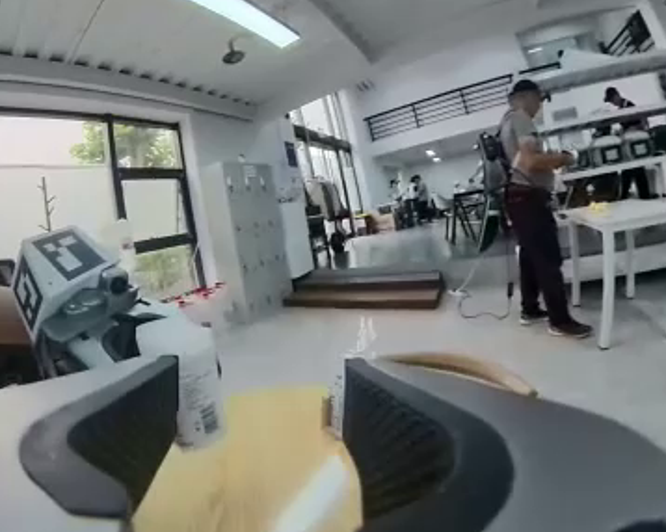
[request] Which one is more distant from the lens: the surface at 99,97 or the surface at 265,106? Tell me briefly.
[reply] The surface at 265,106 lies farther out.
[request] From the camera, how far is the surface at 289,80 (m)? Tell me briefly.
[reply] Around 3.3m.
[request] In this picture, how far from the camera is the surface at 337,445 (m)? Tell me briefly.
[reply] Maybe 0.4m.
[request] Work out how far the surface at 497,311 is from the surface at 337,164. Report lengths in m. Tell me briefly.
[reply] It comes to 4.1m.
